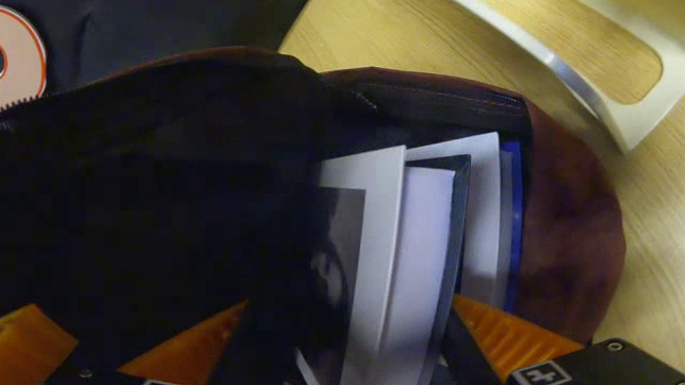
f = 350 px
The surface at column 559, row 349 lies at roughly 0.086 m from the camera.
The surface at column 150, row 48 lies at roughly 0.379 m from the camera.
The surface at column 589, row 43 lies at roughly 0.163 m from the camera.
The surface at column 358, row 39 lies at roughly 0.343 m from the camera.
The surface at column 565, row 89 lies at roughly 0.190 m from the camera.
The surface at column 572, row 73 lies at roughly 0.077 m from the camera.
